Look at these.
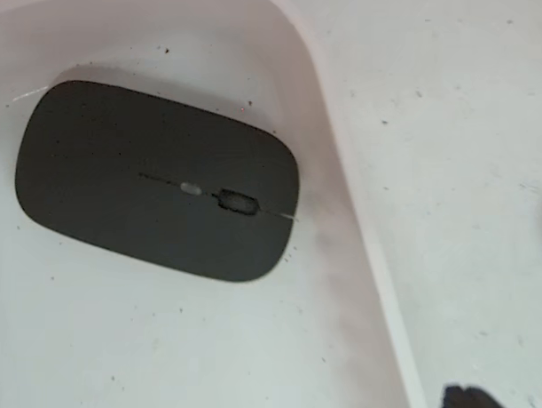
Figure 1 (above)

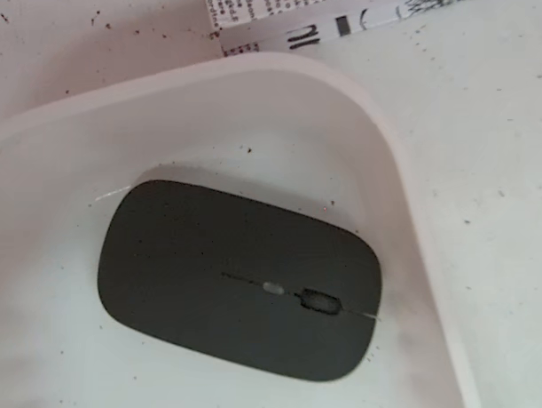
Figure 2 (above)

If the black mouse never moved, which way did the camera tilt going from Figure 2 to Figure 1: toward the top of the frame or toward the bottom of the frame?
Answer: toward the bottom of the frame
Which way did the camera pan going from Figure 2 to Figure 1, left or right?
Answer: right
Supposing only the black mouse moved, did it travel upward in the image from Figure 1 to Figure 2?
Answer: no
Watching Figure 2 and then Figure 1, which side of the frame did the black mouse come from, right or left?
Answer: right
